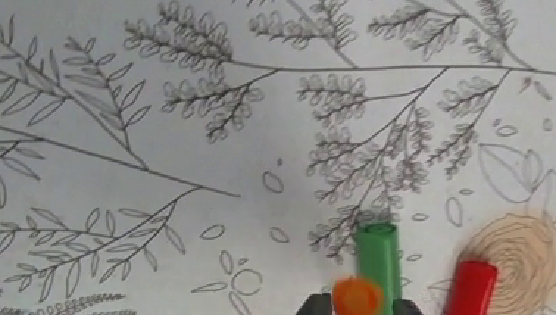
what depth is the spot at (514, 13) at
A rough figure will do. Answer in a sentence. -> Its depth is about 7 in.
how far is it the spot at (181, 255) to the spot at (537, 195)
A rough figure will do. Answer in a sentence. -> I get 4 in.
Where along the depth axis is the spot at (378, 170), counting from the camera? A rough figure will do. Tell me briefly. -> Roughly 7 in.
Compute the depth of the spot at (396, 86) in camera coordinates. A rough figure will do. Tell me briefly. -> About 7 in from the camera.
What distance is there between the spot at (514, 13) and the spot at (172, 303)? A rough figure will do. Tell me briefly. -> roughly 5 in
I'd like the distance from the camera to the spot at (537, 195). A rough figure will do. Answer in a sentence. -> The depth is 7 in.
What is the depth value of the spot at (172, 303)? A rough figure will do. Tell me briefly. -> About 7 in.
